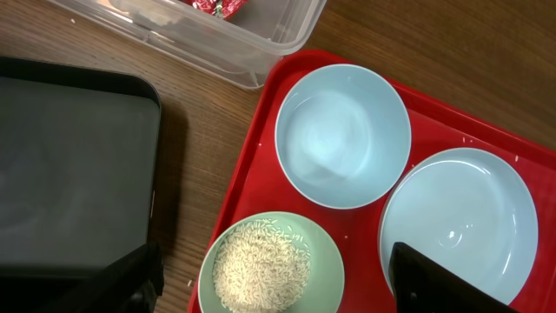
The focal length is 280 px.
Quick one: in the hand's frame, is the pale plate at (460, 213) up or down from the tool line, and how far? 0.117 metres down.
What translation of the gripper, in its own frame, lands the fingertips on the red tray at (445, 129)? 0.178 metres right; 0.033 metres down; 0.213 metres forward.
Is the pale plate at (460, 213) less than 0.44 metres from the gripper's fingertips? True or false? True.
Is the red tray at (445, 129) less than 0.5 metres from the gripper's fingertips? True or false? True.
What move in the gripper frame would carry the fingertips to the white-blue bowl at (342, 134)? 0.063 metres right; 0.030 metres down; 0.190 metres forward.
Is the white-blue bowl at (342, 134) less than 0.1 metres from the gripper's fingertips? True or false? False.
